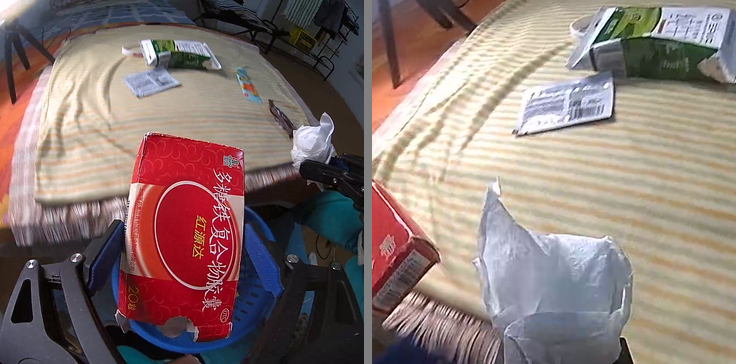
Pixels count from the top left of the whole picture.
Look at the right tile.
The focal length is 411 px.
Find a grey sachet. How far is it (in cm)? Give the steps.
Position in the image: (564, 101)
Endpoints: (518, 113), (615, 93)
Apparent size = sqrt((615 - 518)^2 + (113 - 93)^2) = 99 px
True size: about 8.0 cm
Depth = focal length * true size / apparent size = 411 * 8.0 / 99 = 33.2 cm
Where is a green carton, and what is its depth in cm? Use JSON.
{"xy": [659, 43], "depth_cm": 28.1}
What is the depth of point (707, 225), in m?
0.216
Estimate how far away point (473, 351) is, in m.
0.219
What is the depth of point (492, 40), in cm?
44.1
